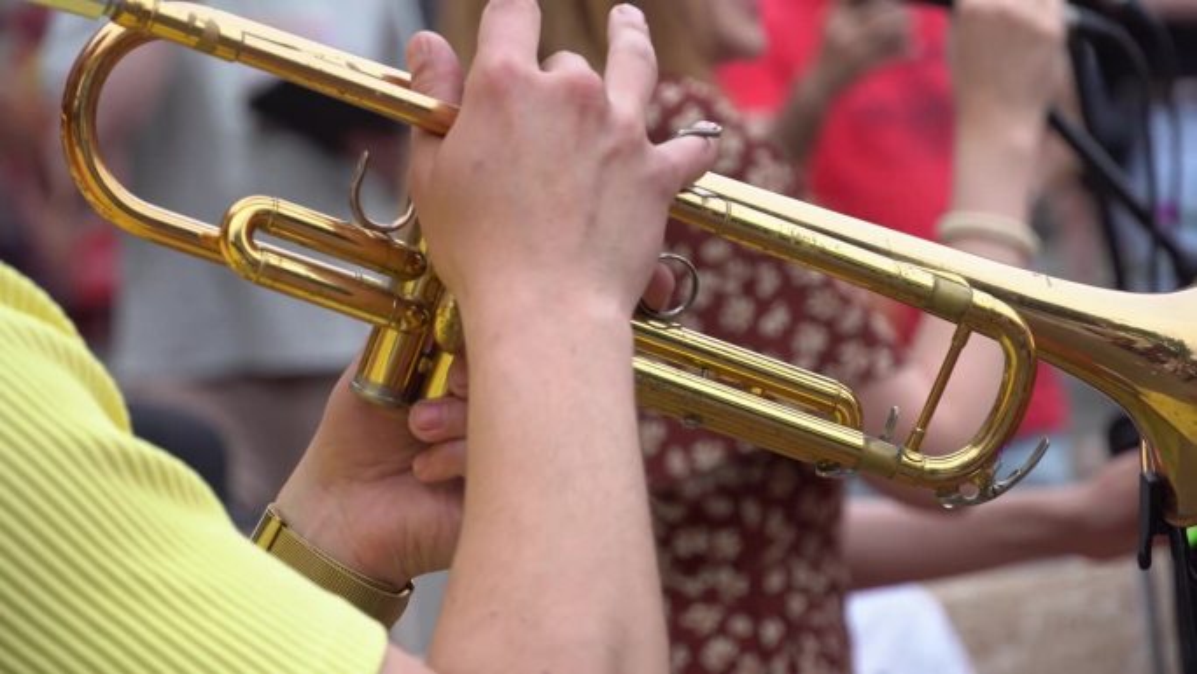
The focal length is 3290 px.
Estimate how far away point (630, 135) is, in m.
1.07
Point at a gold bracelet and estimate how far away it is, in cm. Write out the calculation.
Pixel: (329, 571)
Opposite edges: (254, 527), (401, 613)
Size in pixels = √((401 - 254)² + (613 - 527)²) = 170 px
True size ≈ 6.2 cm
Depth = focal length × true size / size in pixels = 3290 × 6.2 / 170 = 120.0 cm
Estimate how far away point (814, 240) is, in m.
1.16
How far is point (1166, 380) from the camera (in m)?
1.23
